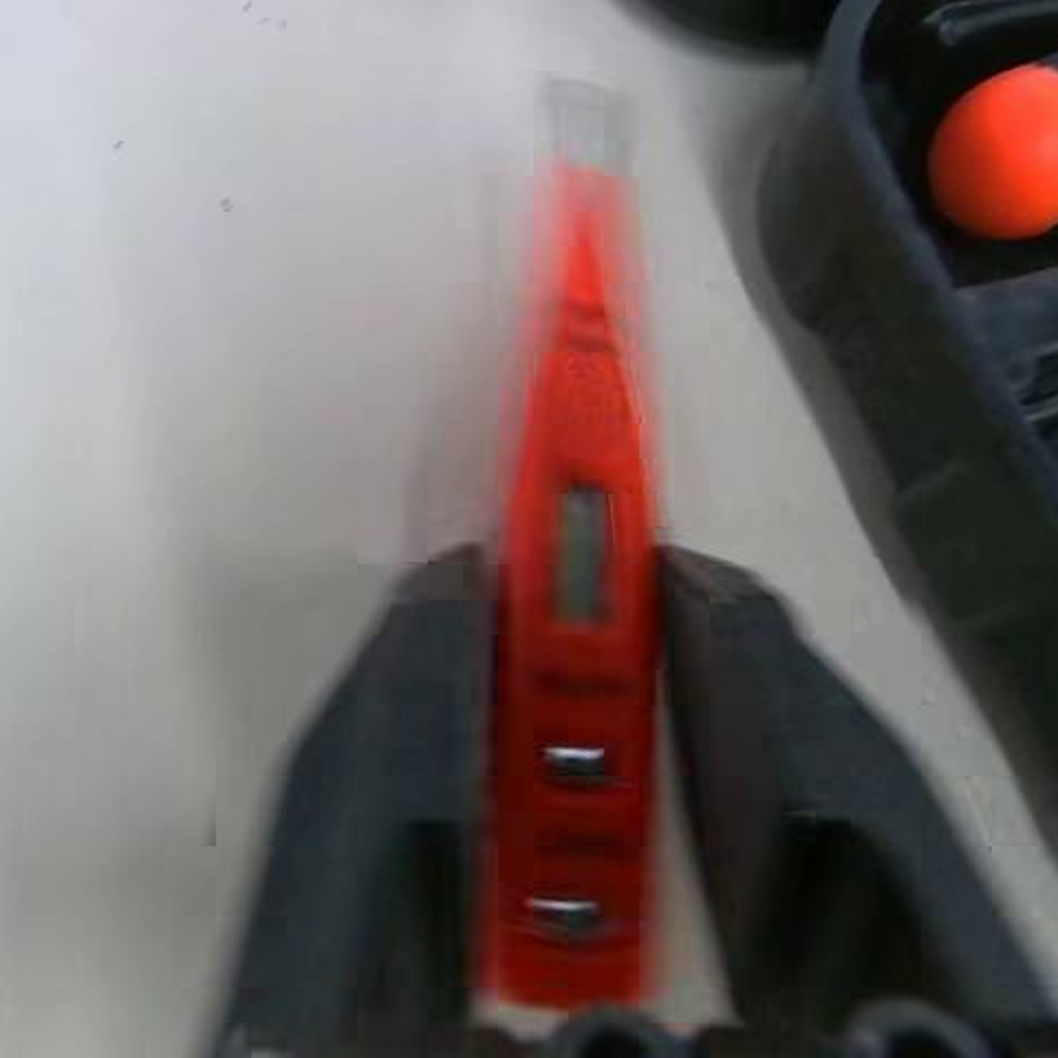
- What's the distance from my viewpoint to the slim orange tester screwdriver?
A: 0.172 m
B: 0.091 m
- B
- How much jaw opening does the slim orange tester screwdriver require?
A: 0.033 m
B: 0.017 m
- B
